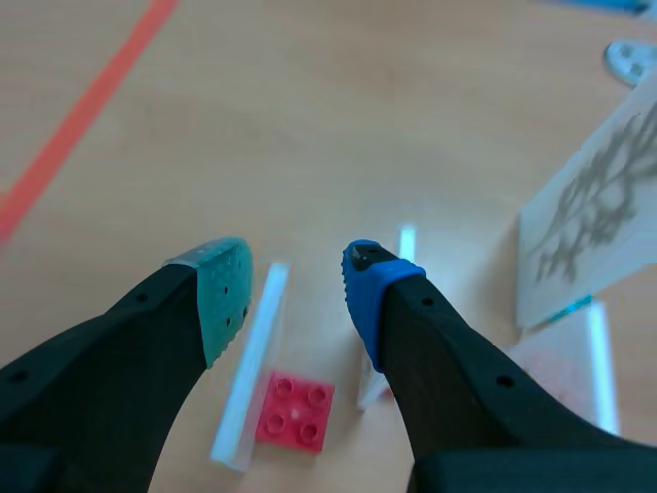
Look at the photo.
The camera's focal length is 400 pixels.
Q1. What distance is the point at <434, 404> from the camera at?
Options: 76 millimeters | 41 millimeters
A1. 76 millimeters

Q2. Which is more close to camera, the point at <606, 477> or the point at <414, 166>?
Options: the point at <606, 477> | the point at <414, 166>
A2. the point at <606, 477>

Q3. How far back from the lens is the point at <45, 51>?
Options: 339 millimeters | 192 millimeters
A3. 339 millimeters

